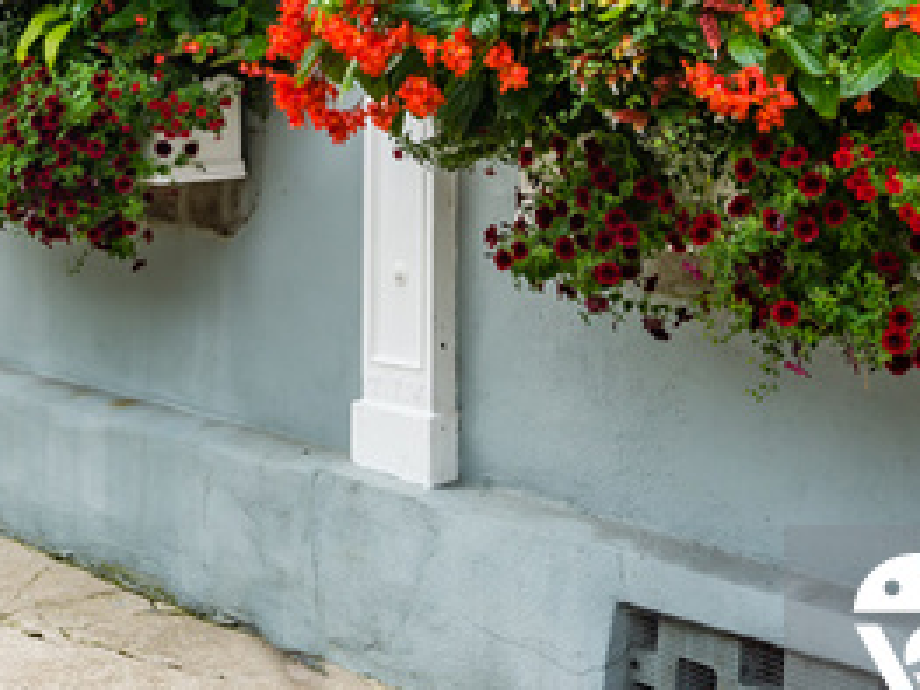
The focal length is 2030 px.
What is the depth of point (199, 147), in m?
5.594
